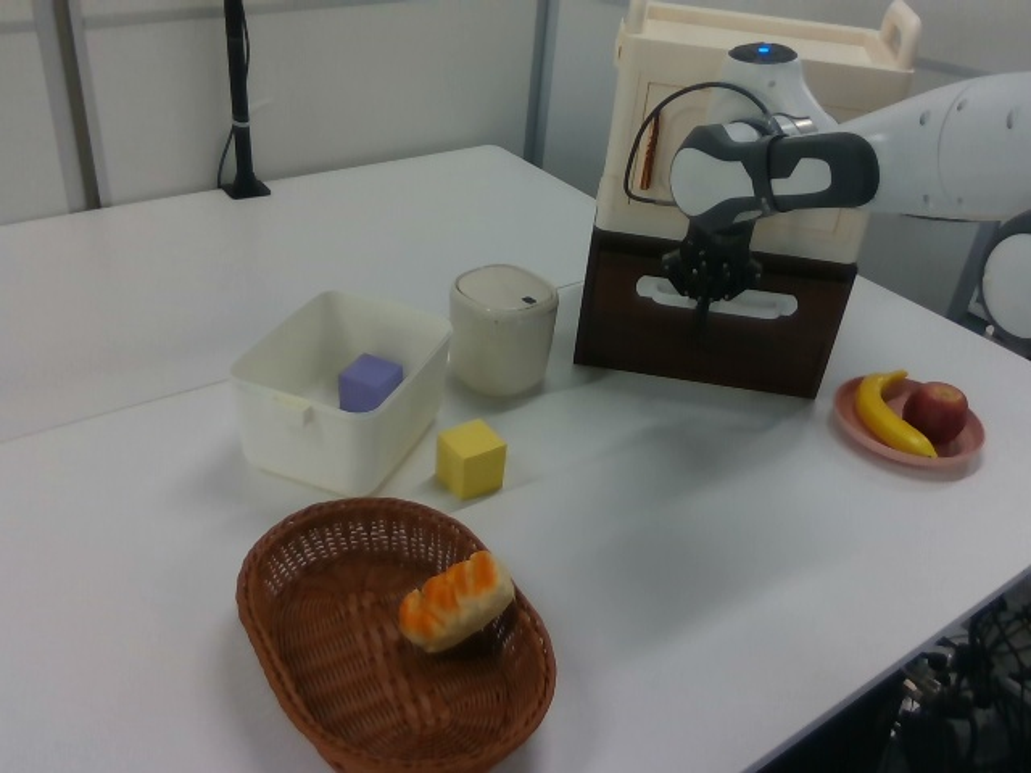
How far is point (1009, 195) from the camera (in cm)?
69.9
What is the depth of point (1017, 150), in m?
0.677
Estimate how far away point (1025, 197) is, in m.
0.691
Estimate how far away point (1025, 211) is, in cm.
70.6
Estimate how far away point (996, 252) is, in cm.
65.1
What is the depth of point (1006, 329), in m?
0.650
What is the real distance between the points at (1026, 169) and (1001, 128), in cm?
3.6
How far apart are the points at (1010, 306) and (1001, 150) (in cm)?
12.8
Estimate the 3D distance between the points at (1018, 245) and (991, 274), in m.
0.031
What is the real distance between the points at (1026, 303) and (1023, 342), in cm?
3.3
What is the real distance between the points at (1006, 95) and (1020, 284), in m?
0.161
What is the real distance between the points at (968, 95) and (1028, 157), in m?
0.080
